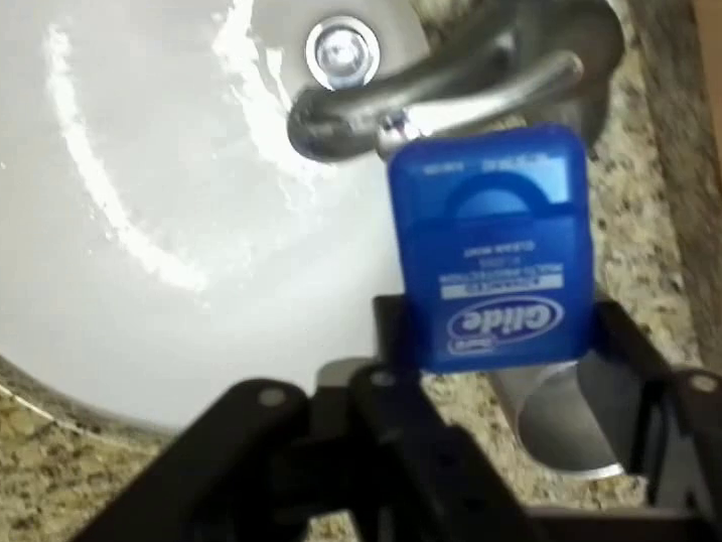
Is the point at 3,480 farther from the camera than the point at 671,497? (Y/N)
Y
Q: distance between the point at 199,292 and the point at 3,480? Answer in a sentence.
The actual distance between the point at 199,292 and the point at 3,480 is close to 18.7 cm.
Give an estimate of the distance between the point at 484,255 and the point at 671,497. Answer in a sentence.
A straight line from the point at 484,255 to the point at 671,497 would be 5.4 cm long.
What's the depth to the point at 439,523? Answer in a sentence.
Measured from the camera, the point at 439,523 is 8.5 cm away.
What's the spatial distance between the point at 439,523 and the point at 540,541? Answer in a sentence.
The distance separating the point at 439,523 and the point at 540,541 is roughly 1.1 cm.
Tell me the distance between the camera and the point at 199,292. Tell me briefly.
The depth at the point at 199,292 is 52.6 cm.
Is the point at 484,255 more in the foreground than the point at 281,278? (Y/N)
Y
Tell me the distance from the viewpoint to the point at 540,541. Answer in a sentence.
Seen from the camera, the point at 540,541 lies at a depth of 8.1 cm.
